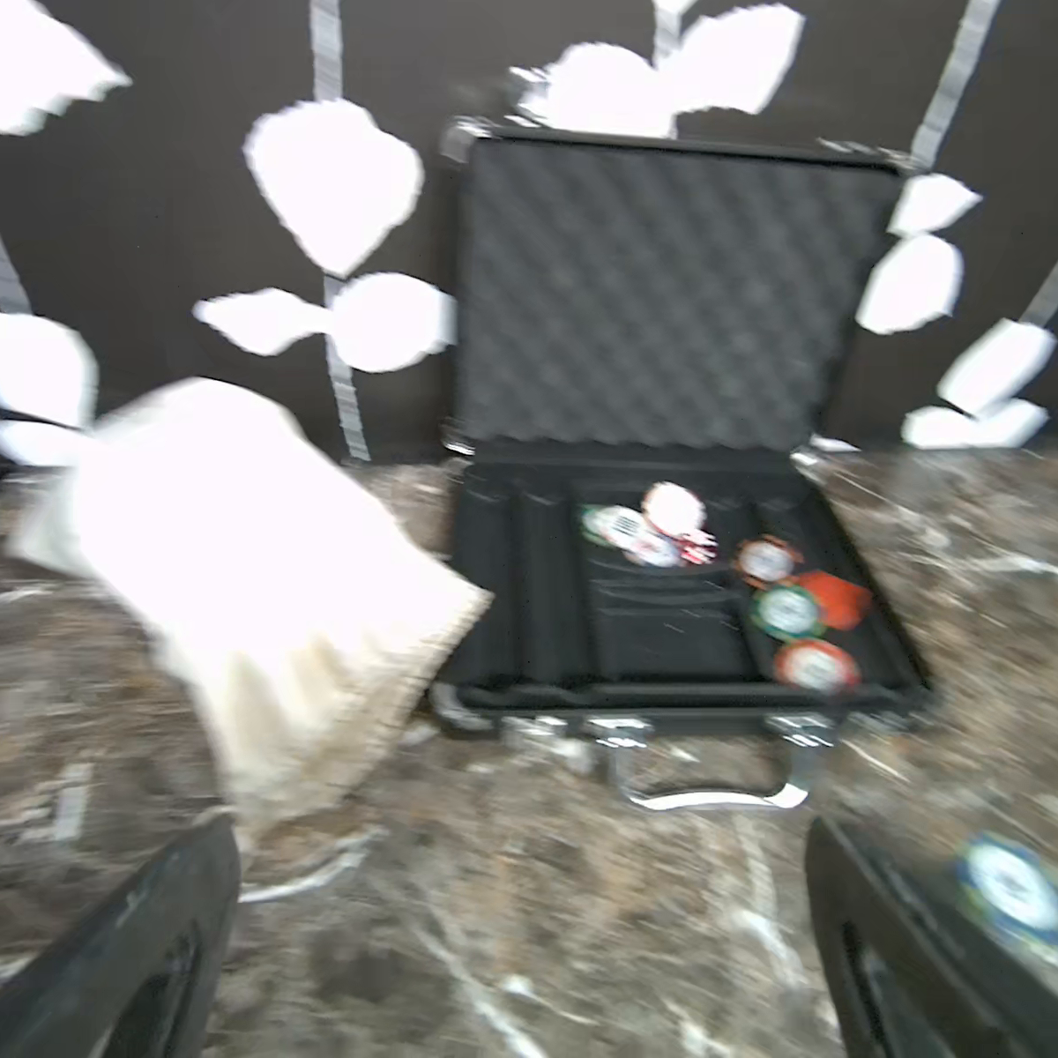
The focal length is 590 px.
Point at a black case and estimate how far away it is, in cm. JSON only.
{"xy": [664, 280], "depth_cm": 40.9}
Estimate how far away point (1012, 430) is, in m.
0.624
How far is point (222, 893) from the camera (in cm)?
9.4
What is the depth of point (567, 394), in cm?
44.9
